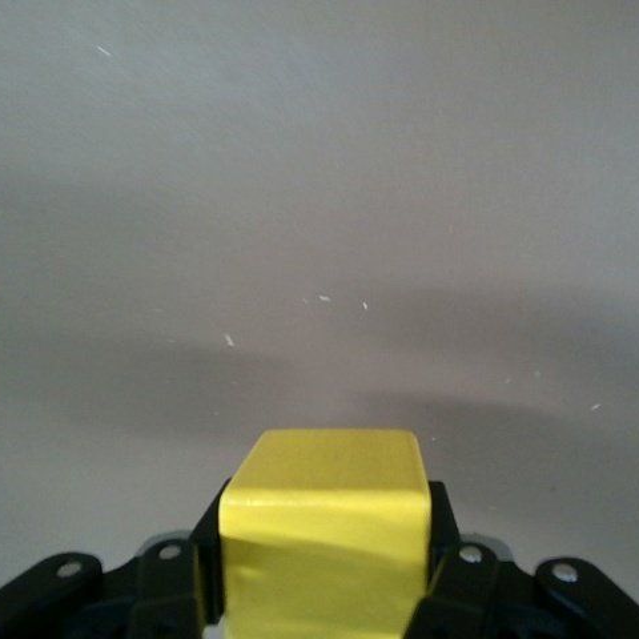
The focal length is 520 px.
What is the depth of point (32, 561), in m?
0.309
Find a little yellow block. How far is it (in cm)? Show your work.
Location: (325, 513)
Edges: (220, 533), (429, 533)
Size in the image = 429 − 220 = 209 px
Actual size ≈ 5.1 cm
Distance from the camera = focal length × actual size / size in the image = 520 × 5.1 / 209 = 12.7 cm
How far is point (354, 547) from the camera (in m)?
0.126
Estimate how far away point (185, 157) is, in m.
0.245
